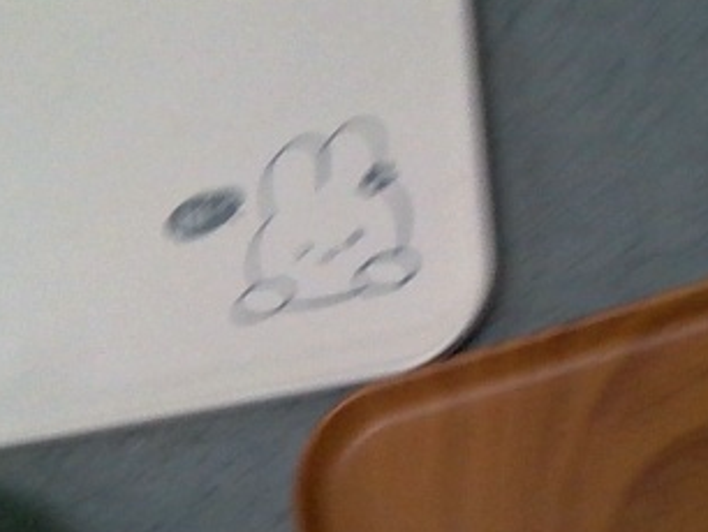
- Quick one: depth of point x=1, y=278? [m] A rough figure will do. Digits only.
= 0.39
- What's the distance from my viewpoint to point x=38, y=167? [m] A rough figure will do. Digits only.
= 0.41
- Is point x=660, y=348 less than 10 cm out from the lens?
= no
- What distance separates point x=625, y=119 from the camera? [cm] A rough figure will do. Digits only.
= 30
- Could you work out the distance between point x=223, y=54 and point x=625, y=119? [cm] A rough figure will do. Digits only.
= 17
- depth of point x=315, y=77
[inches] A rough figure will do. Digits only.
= 14
